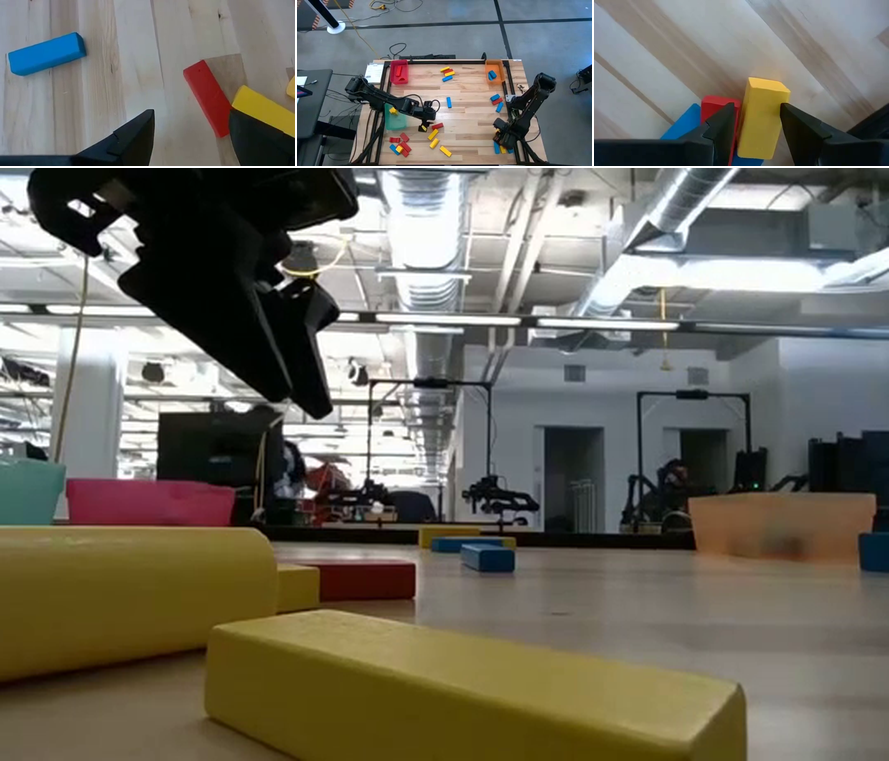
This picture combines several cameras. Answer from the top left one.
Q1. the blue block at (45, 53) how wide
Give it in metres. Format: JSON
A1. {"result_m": 0.028}

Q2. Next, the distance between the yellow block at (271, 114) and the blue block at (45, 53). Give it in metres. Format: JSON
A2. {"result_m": 0.238}

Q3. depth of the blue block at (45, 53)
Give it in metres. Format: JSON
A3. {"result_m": 0.199}

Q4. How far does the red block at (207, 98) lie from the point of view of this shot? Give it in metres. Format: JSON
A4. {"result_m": 0.184}

